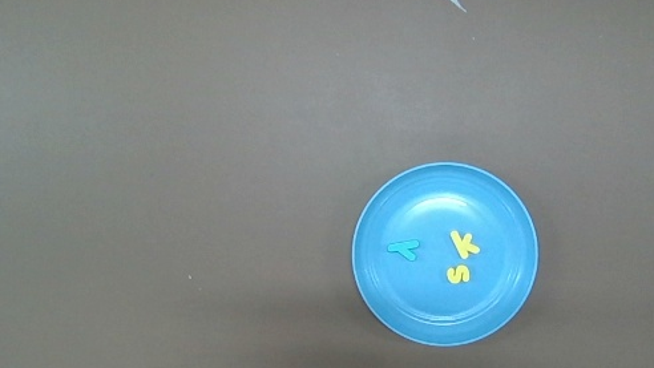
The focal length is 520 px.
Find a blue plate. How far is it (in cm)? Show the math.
Location: (445, 246)
Edges: (362, 295), (527, 213)
Span in pixels = sqrt((527 - 362)^2 + (295 - 213)^2) = 184 px
Actual span ≈ 19.6 cm
Distance = focal length * actual span / span in pixels = 520 * 19.6 / 184 = 55.4 cm
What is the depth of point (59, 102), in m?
0.588
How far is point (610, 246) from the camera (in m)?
0.563
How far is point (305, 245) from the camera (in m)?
0.582
